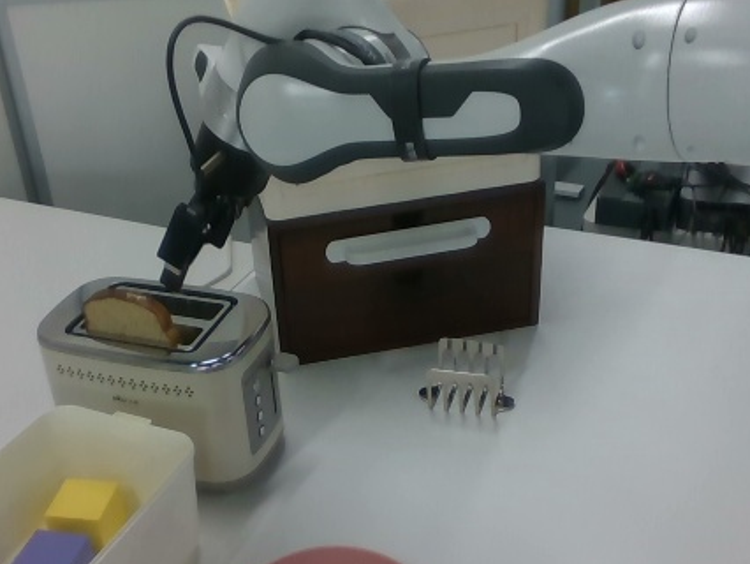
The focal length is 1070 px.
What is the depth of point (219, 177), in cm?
94.5
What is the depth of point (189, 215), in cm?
94.3
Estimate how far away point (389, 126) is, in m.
0.731
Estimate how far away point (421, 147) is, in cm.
72.9
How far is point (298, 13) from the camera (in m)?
0.830
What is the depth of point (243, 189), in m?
0.954
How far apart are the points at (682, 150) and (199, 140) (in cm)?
42.7
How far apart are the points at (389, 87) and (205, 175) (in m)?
0.272
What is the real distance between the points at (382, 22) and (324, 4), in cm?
4.7
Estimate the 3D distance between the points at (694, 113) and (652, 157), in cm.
5.5
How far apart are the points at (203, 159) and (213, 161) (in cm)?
1.3
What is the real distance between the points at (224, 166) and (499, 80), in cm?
31.6
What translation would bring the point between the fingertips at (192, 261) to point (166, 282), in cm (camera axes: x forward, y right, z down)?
-4.7, -2.0, 2.3
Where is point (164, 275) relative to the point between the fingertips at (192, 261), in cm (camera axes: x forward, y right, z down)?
-5.1, -2.1, 1.7
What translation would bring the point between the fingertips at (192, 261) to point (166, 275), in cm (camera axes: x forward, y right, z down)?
-5.2, -2.0, 1.7
